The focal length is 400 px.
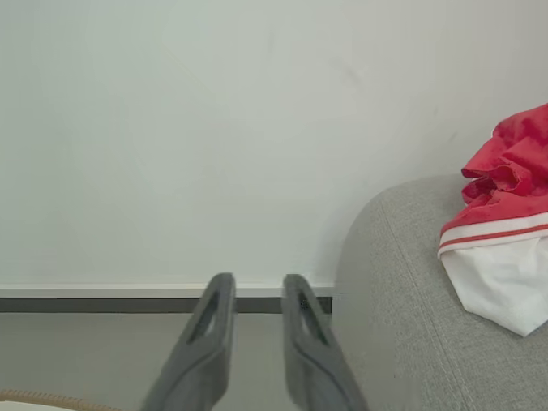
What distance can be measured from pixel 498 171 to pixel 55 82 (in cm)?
57.4

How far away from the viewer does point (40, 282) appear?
73.6 cm

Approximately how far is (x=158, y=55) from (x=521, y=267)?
50.4 cm

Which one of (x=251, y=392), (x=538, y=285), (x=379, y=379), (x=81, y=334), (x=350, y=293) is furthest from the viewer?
(x=81, y=334)

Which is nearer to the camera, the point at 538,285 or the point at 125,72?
the point at 538,285

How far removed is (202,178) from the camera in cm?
63.6

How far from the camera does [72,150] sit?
2.030ft

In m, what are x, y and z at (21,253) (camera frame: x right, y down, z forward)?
(-0.471, 0.087, 0.706)

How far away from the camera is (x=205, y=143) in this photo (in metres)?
0.61

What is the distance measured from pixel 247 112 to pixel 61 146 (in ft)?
0.98

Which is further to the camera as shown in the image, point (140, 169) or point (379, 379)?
point (140, 169)

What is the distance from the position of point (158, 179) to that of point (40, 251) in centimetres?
28.3

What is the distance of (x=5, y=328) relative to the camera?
73.2 centimetres

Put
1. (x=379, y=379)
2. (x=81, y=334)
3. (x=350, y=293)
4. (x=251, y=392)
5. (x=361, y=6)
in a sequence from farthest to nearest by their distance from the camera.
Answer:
1. (x=81, y=334)
2. (x=251, y=392)
3. (x=361, y=6)
4. (x=350, y=293)
5. (x=379, y=379)

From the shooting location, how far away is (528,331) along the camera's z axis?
23.3 cm

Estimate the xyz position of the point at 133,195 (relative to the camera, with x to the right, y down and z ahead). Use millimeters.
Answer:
(-235, -16, 651)

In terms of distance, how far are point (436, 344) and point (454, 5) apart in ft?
1.46

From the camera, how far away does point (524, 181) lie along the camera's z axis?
1.010 feet

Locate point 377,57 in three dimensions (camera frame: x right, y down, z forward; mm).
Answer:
(136, -195, 554)

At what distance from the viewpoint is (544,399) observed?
20.4cm

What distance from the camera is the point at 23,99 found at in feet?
1.93

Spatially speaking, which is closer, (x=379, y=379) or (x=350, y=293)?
(x=379, y=379)

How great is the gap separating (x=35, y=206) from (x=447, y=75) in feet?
2.22
